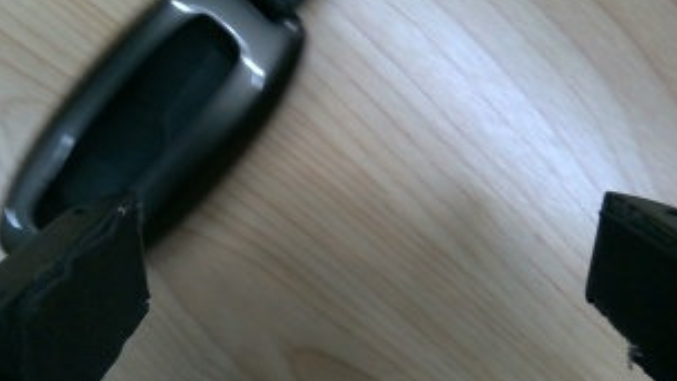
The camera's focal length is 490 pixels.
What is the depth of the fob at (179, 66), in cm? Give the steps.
True size: about 3.5 cm
Edges: (132, 26), (254, 130)
Size in the image = sqrt((254 - 132)^2 + (130 - 26)^2) = 160 px
Distance = focal length * true size / size in the image = 490 * 3.5 / 160 = 10.7 cm
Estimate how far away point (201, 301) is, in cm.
13.0
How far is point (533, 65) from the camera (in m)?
0.124
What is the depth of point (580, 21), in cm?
12.3
